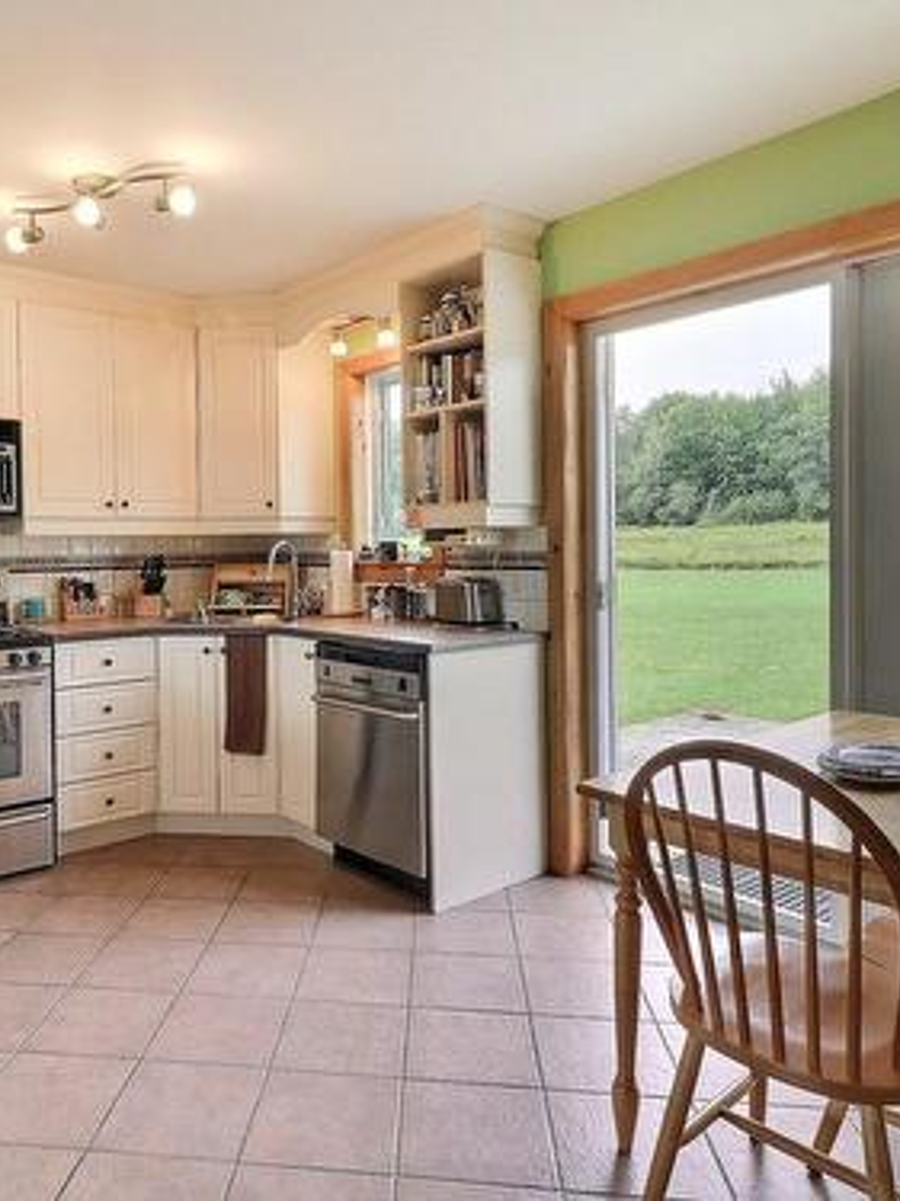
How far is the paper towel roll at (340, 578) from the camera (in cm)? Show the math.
Edges: (342, 548), (342, 616)
Real size ≈ 32.0 cm
Size in pixels = 616 - 548 = 68 px
Focal length ≈ 920 px
Depth = focal length · real size / size in pixels = 920 · 32.0 / 68 = 432.9 cm
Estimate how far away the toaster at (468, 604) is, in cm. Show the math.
Edges: (432, 601), (503, 601)
Real size ≈ 28.0 cm
Size in pixels = 503 - 432 = 71 px
Depth = focal length · real size / size in pixels = 920 · 28.0 / 71 = 362.8 cm
